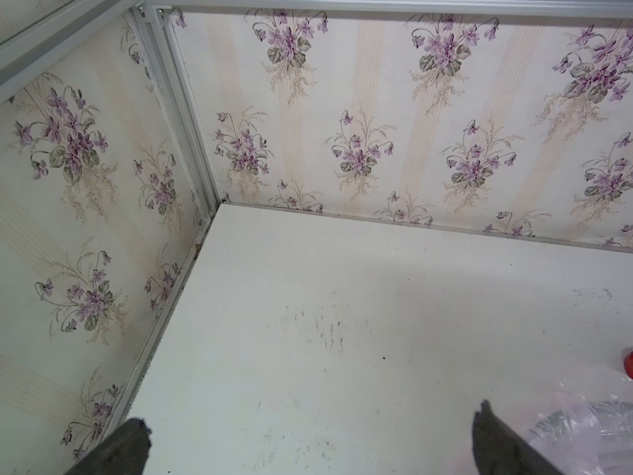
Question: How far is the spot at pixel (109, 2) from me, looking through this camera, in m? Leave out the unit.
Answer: 0.395

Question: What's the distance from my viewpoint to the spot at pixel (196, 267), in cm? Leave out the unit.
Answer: 61.8

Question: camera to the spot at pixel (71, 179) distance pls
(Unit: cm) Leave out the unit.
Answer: 39.7

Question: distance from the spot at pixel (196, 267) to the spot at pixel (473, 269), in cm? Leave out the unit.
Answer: 52.0

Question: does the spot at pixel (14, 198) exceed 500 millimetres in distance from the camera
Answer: no

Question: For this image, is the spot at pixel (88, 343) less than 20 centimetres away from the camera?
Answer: no

